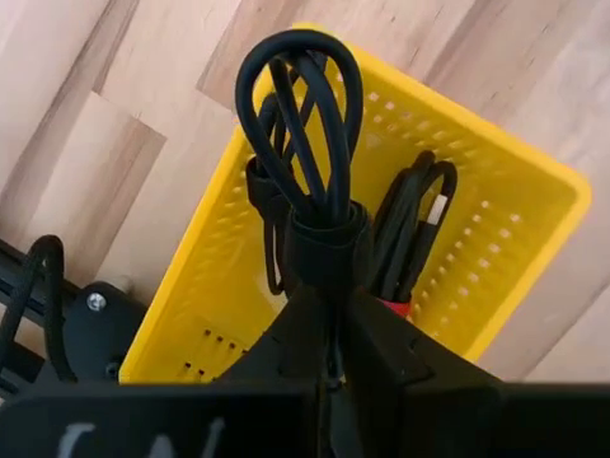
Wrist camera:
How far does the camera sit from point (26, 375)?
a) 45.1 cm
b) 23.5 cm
b
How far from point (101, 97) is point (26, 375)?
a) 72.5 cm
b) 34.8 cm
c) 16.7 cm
c
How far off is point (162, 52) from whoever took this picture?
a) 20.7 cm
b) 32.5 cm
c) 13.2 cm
a
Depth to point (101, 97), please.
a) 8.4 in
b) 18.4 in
a
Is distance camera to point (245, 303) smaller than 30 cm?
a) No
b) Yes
b
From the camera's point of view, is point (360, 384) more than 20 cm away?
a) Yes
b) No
b
